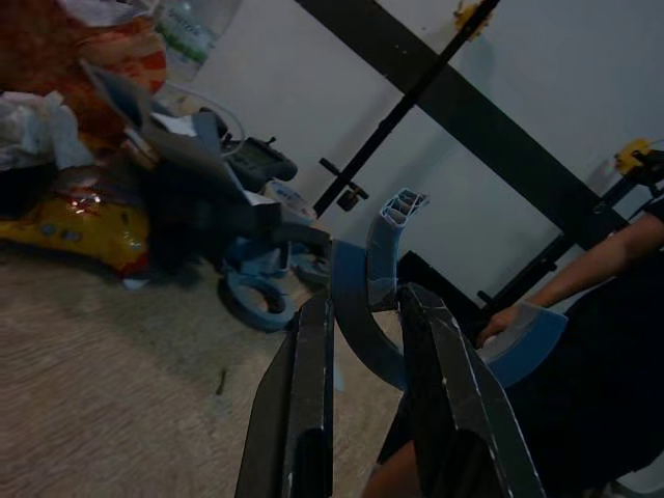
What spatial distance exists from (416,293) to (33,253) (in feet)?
0.843

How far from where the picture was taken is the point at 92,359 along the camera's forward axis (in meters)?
0.229

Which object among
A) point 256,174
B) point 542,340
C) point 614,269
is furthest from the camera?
point 614,269

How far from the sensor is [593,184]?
3.556 ft

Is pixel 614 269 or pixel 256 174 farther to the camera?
pixel 614 269

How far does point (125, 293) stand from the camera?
284 mm

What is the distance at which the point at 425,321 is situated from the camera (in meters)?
0.088

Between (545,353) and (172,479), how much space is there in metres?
0.186

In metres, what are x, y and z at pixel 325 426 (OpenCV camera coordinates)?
(-0.002, 0.028, 0.067)

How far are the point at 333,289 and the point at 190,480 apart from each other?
0.533ft

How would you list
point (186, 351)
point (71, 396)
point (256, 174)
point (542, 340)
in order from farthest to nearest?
point (256, 174)
point (186, 351)
point (71, 396)
point (542, 340)

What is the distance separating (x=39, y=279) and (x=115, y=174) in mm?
79

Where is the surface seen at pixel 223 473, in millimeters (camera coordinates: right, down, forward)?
(-60, 122, 227)

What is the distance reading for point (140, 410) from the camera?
225mm

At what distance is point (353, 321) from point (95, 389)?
6.83 inches

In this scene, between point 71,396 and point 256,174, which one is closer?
point 71,396

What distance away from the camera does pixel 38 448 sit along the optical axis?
0.178 m

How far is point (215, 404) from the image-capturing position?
26.0cm

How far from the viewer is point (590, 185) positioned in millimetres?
1085

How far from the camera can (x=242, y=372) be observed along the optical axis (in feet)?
0.975

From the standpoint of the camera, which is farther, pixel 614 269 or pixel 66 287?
pixel 614 269

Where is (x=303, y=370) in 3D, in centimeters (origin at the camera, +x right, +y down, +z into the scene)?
(-0.6, 2.2, 7.5)
